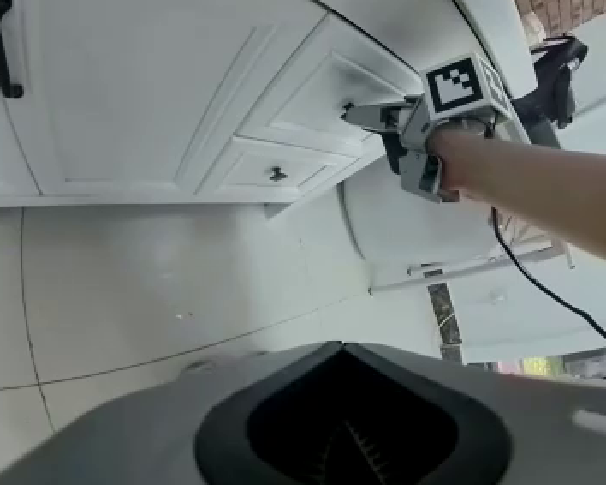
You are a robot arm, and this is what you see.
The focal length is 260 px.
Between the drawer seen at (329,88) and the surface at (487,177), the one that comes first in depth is the surface at (487,177).
